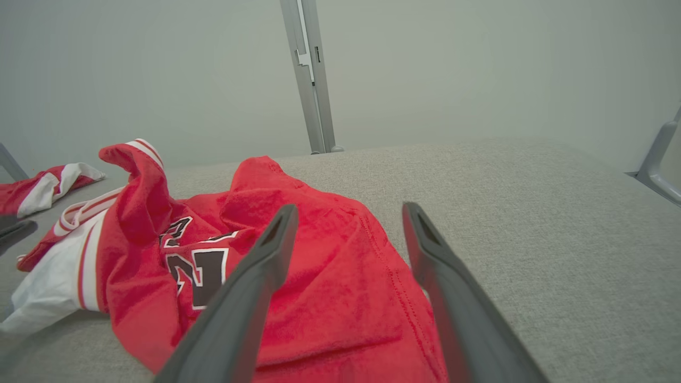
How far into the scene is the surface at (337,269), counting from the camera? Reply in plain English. Close to 19 cm.
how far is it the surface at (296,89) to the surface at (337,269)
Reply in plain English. ~58 cm
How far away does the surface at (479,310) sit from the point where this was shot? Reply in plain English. It's 6 cm away.
